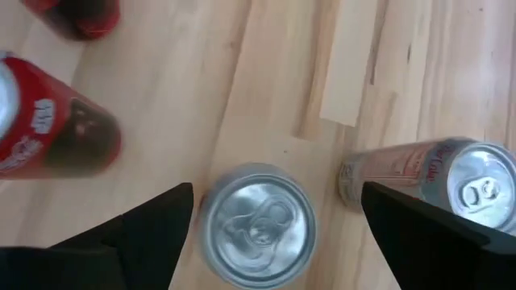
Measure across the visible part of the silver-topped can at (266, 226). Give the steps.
Real size ≈ 5.5 cm
Endpoints: (199, 226), (315, 226)
Size in pixels = 315 − 199 = 116 px
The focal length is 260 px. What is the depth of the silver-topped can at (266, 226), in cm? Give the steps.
Depth = focal length × real size / size in pixels = 260 × 5.5 / 116 = 12.3 cm
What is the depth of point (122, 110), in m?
0.237
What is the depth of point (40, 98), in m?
0.124
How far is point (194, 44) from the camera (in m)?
0.255
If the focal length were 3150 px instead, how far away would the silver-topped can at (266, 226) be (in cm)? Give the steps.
Depth = focal length × real size / size in pixels = 3150 × 5.5 / 116 = 149.4 cm
